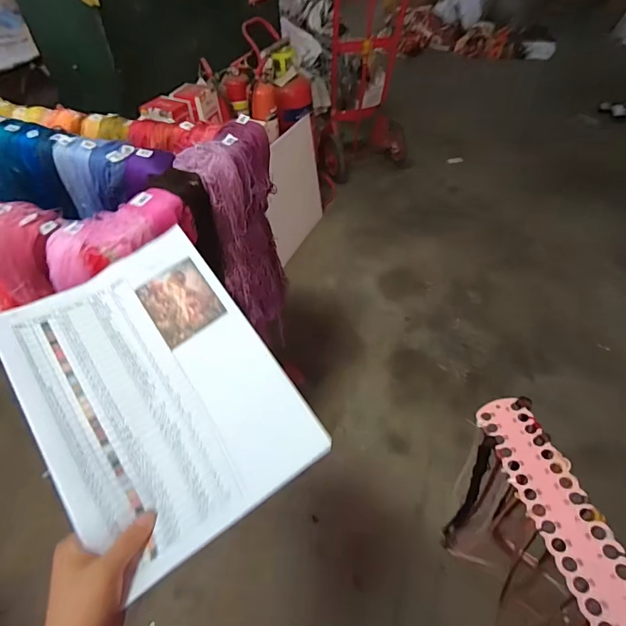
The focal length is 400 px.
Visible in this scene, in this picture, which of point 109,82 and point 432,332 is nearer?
point 109,82

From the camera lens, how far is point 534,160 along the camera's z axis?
7.879ft

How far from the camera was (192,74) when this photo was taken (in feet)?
5.38

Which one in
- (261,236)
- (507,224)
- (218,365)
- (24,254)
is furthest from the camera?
(507,224)

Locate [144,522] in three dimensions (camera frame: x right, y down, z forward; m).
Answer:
(-0.142, 0.178, 0.343)

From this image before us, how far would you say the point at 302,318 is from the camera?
1901mm

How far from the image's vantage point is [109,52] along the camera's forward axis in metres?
1.35

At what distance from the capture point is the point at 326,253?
2.14 meters

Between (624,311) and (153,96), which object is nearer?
(153,96)

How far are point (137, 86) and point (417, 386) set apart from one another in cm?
156.7

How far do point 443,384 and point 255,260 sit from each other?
3.412 feet

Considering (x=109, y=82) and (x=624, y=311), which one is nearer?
(x=109, y=82)

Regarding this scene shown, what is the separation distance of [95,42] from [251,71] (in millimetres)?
638

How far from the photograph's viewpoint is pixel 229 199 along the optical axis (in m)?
0.74

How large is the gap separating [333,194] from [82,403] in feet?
7.19

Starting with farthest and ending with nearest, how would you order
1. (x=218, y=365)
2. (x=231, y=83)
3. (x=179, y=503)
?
(x=231, y=83), (x=218, y=365), (x=179, y=503)

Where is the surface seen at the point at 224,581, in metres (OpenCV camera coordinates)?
(-0.258, 0.790, 1.183)

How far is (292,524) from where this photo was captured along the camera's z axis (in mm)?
1233

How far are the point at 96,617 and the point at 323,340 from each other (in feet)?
5.03

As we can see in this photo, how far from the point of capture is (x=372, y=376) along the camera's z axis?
166.9 centimetres

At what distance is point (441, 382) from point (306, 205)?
1134mm

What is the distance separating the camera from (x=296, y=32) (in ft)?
7.58

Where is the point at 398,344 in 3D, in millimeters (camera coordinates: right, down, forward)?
(363, 131, 1651)
